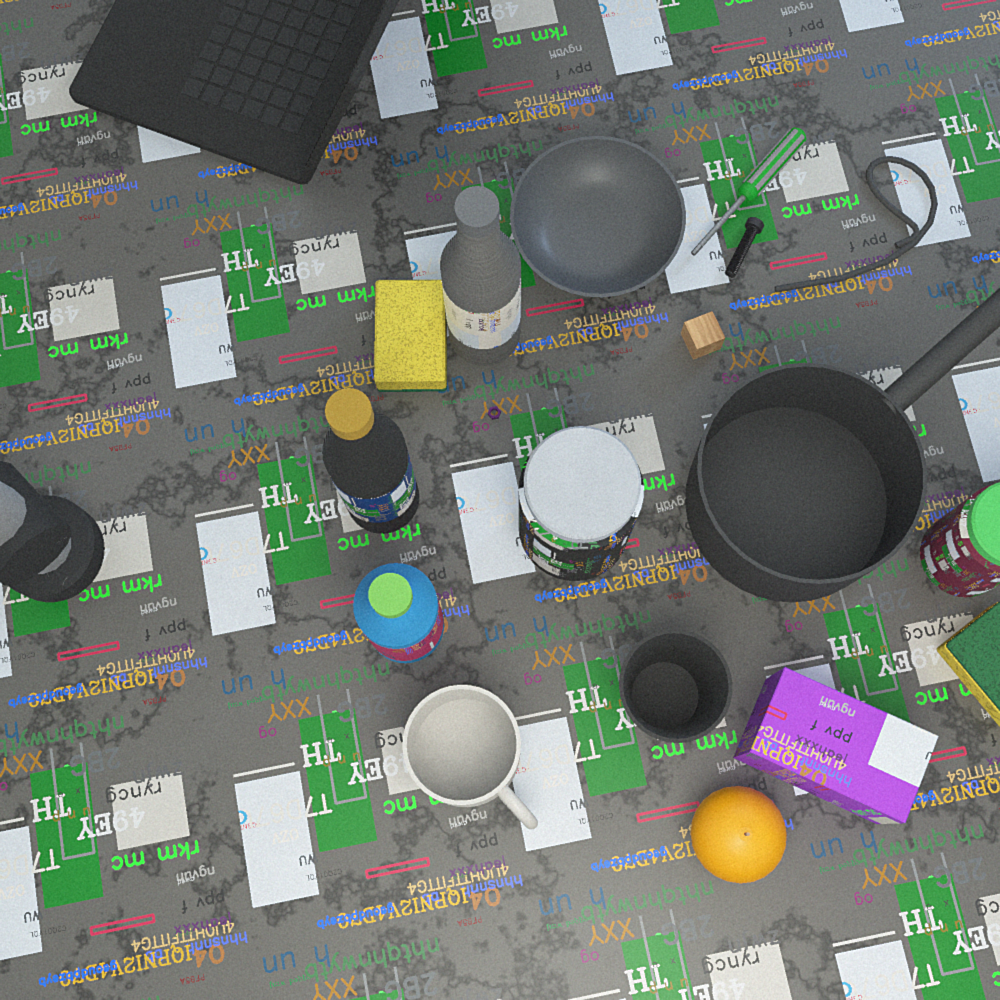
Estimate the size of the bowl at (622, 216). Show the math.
Actual span: about 14.5 cm
Endpoints: (510, 216), (685, 216)
Span in the image = 685 - 510 = 175 px
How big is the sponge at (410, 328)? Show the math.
Actual span: about 9.2 cm
Endpoints: (410, 280), (410, 391)
Span in the image = 391 - 280 = 111 px
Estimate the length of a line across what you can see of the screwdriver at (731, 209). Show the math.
Actual span: about 14.8 cm
Endpoints: (692, 254), (802, 130)
Span in the image = sqrt((802 - 692)^2 + (254 - 130)^2) = 166 px
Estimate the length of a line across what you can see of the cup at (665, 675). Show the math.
Actual span: about 8.2 cm
Endpoints: (635, 645), (715, 726)
Span in the image = sqrt((715 - 635)^2 + (726 - 645)^2) = 114 px
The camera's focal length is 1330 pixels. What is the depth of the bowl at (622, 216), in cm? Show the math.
Distance from the camera = focal length * actual span / span in the image = 1330 * 14.5 / 175 = 110.2 cm
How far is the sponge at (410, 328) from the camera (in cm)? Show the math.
Distance from the camera = focal length * actual span / span in the image = 1330 * 9.2 / 111 = 110.2 cm
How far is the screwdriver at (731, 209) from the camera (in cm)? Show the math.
Distance from the camera = focal length * actual span / span in the image = 1330 * 14.8 / 166 = 118.6 cm
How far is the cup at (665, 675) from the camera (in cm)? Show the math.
Distance from the camera = focal length * actual span / span in the image = 1330 * 8.2 / 114 = 95.7 cm
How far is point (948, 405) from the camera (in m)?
1.099
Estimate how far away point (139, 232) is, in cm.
114.5
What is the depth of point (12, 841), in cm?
102.2
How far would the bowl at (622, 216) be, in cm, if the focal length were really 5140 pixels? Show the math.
Distance from the camera = focal length * actual span / span in the image = 5140 * 14.5 / 175 = 425.9 cm
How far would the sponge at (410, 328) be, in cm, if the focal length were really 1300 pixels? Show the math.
Distance from the camera = focal length * actual span / span in the image = 1300 * 9.2 / 111 = 107.7 cm
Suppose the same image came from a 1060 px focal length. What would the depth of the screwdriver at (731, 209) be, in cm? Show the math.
Distance from the camera = focal length * actual span / span in the image = 1060 * 14.8 / 166 = 94.5 cm
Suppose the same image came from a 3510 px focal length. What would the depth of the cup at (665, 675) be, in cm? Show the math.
Distance from the camera = focal length * actual span / span in the image = 3510 * 8.2 / 114 = 252.5 cm
